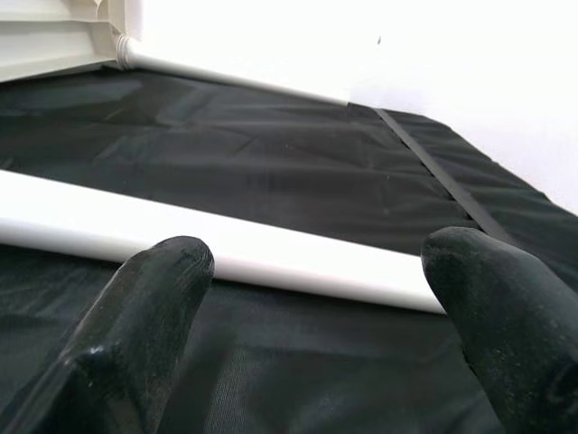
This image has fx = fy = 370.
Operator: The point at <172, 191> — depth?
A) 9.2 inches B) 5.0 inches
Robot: A)
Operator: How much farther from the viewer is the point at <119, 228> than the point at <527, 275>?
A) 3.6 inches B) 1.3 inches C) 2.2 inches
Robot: A)
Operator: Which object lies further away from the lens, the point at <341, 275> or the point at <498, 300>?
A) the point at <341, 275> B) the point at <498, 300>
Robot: A)
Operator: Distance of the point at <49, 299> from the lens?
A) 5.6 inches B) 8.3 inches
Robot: A)
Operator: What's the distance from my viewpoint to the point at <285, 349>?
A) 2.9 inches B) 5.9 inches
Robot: B)
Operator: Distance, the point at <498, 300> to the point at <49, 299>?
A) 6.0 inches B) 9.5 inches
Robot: A)
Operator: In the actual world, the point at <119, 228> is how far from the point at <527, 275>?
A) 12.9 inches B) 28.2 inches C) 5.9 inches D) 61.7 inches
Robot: C)
